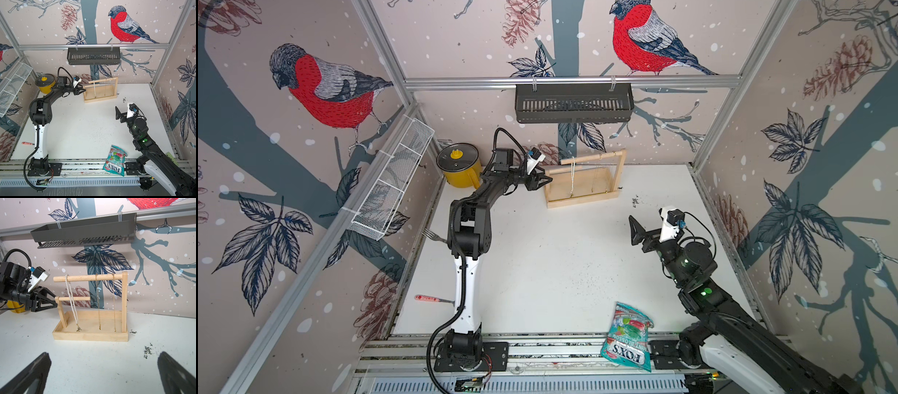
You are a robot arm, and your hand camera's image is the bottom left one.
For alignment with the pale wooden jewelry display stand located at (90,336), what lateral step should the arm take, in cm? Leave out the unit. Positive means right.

-5.5

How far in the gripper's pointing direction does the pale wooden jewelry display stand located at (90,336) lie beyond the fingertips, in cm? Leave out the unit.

25.7

